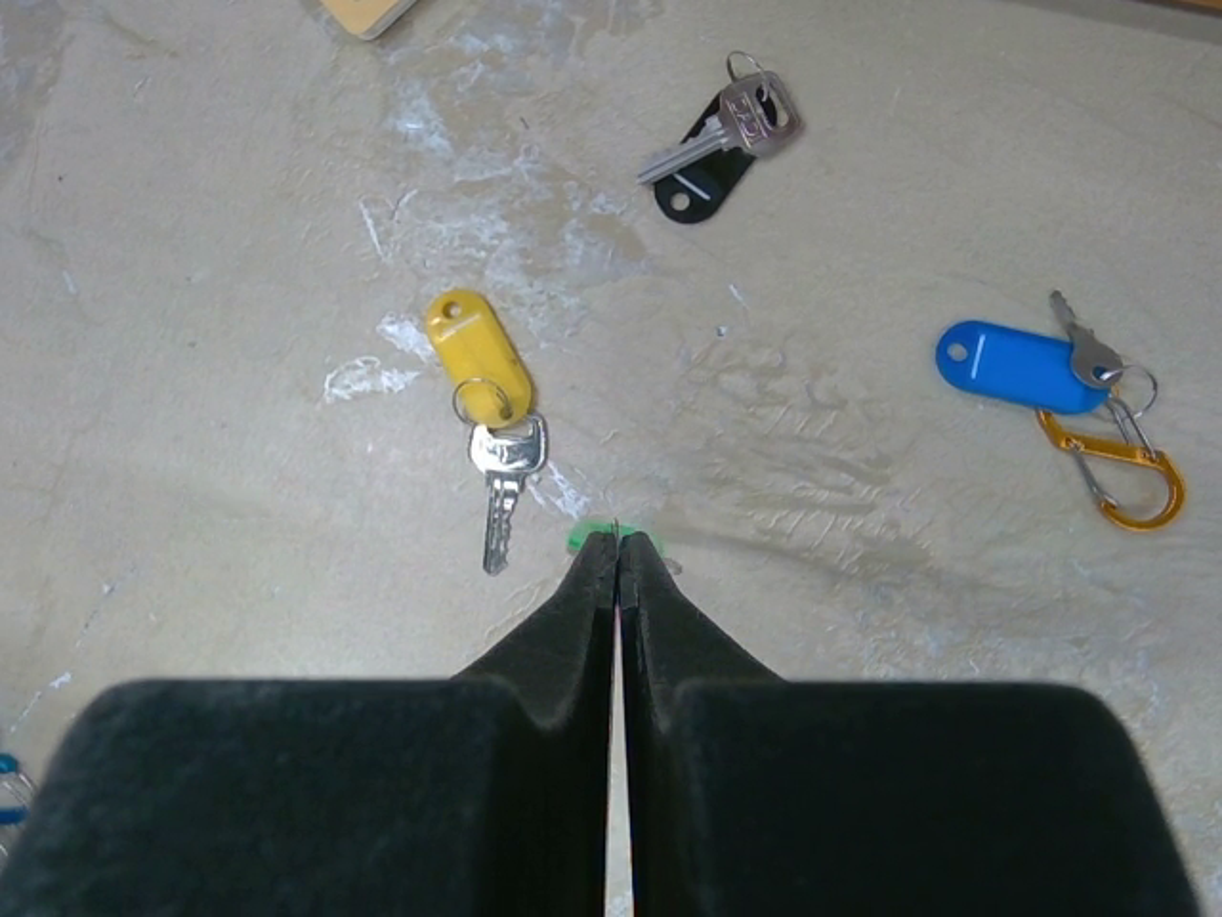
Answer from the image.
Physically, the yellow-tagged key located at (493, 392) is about 4.7 cm in length.
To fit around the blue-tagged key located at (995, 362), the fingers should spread 2.1 cm.
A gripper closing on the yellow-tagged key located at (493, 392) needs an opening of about 2.3 cm.
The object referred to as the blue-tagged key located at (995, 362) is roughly 4.0 cm long.
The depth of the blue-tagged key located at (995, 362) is 22.1 cm.
